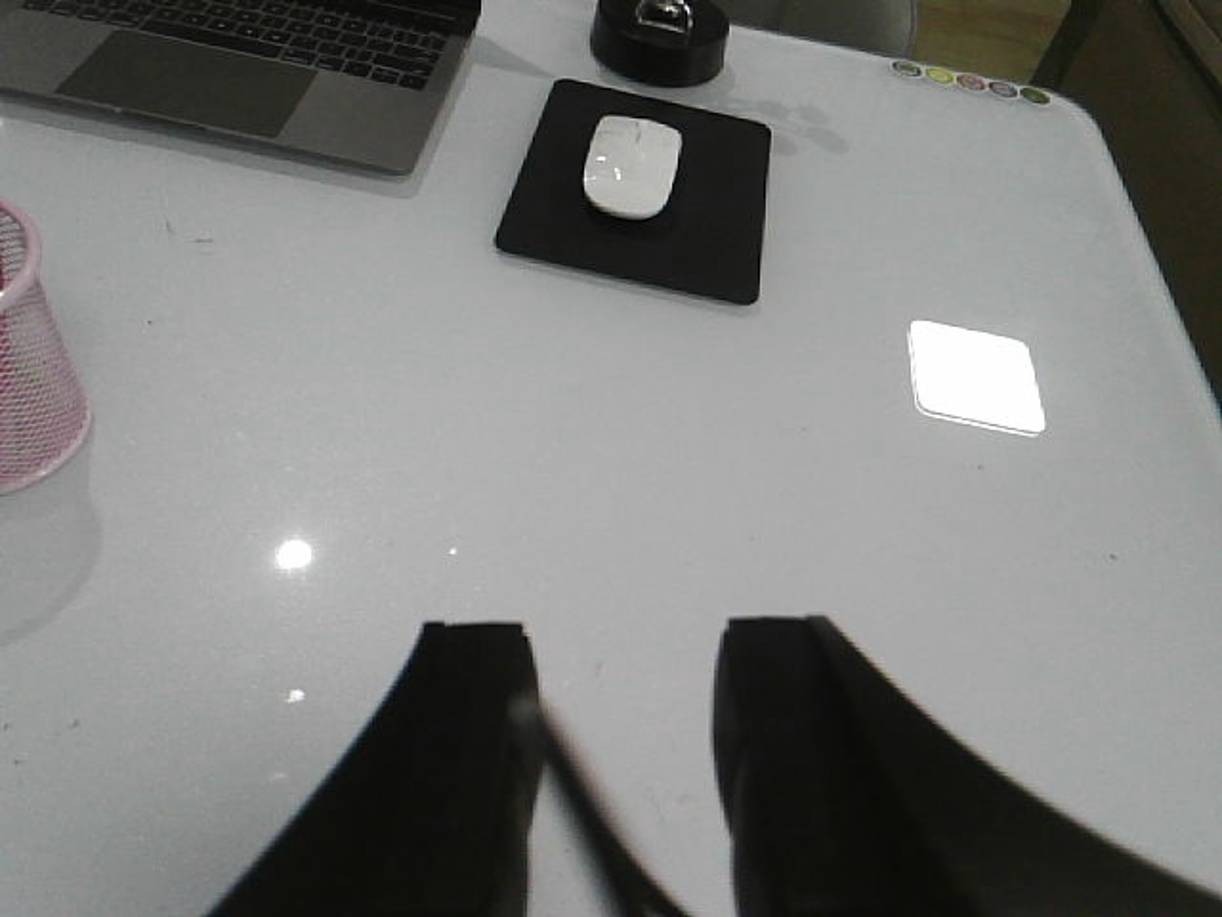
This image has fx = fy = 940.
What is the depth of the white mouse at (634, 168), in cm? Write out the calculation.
True span ≈ 5.8 cm
Opposite edges: (586, 155), (673, 179)
Span in the image = √((673 - 586)² + (179 - 155)²) = 90 px
Distance from the camera = focal length · true span / span in the image = 940 · 5.8 / 90 = 60.6 cm
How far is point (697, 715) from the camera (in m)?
0.40
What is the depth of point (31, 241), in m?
0.37
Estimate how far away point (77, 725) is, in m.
0.35
